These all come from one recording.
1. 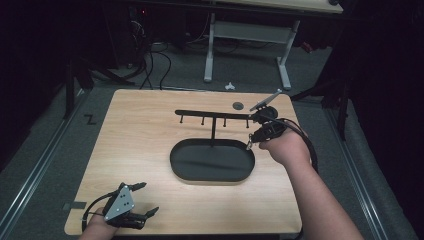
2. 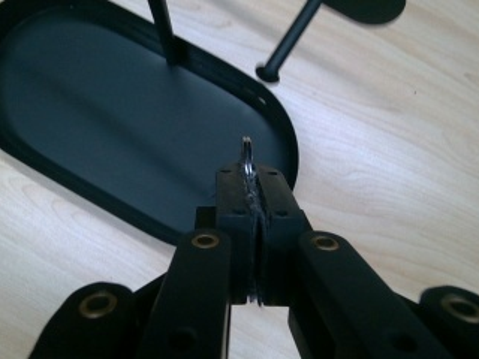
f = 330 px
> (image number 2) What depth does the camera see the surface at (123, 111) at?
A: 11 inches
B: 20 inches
A
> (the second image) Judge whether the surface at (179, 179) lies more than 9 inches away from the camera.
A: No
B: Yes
B
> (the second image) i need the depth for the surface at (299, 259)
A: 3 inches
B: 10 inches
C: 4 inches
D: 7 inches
A
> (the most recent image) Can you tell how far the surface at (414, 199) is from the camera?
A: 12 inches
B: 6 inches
A
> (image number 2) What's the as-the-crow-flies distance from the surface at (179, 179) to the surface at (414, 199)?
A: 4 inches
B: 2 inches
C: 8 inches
C
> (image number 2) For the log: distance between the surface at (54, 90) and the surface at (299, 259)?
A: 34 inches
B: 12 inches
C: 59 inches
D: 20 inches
B
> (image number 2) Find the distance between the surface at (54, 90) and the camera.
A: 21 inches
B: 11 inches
B
